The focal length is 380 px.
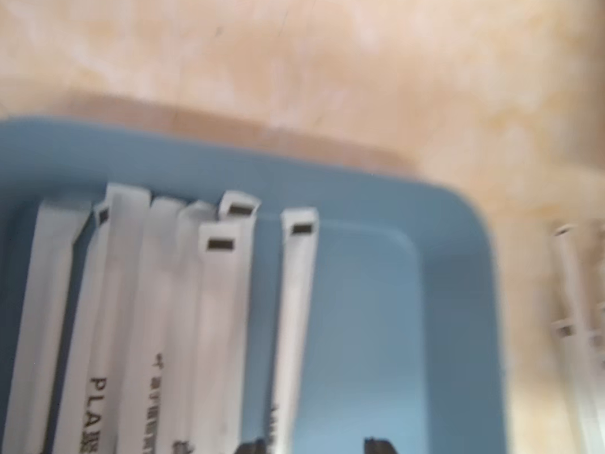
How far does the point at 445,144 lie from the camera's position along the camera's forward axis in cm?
21.0

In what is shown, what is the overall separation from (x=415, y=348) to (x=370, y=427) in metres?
0.039

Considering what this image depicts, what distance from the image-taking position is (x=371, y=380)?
6.46 inches

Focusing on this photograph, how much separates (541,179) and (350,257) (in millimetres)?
142

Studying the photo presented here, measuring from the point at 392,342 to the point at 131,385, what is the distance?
0.354 ft

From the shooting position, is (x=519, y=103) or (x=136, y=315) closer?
(x=136, y=315)

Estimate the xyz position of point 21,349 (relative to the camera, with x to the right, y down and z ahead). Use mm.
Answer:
(-91, 37, 125)

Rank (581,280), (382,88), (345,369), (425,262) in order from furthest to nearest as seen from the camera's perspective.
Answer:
1. (581,280)
2. (382,88)
3. (425,262)
4. (345,369)

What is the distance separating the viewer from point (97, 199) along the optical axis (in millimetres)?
141

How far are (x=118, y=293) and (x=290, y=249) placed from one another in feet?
0.218

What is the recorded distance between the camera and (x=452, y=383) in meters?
0.160

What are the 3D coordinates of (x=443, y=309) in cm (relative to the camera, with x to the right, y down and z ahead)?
(6.4, 3.5, 17.0)

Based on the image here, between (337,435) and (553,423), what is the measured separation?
128mm

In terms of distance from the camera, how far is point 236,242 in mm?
148

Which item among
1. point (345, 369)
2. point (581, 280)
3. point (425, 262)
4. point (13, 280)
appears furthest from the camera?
point (581, 280)

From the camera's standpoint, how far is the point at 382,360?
0.168m

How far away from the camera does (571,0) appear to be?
279mm

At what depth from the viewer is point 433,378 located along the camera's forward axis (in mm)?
170

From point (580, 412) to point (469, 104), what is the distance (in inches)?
6.85

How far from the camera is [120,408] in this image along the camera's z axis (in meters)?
0.127

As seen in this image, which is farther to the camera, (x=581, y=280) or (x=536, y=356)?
(x=581, y=280)

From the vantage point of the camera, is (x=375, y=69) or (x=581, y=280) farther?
(x=581, y=280)

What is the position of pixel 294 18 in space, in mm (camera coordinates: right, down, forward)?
(-3, -96, 194)
